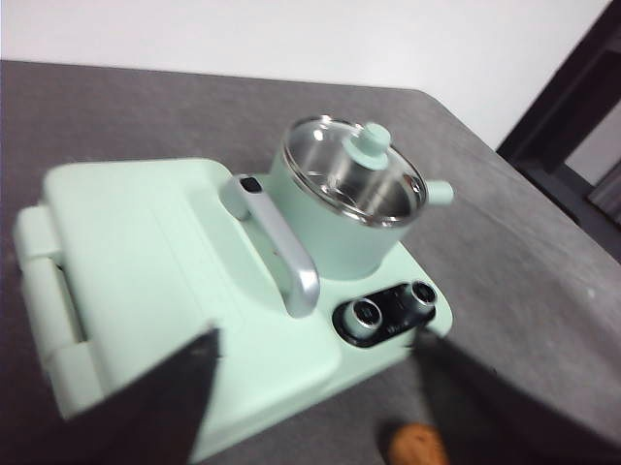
**Please estimate how far the lid at (345, 164) lies from the knob at (361, 315).**
~0.145m

**Would a ruler show the knob at (361, 315) as wider than 0.02m? Reply YES or NO.**
YES

**Quick question, how long is the lid at (345, 164)?**
~0.150m

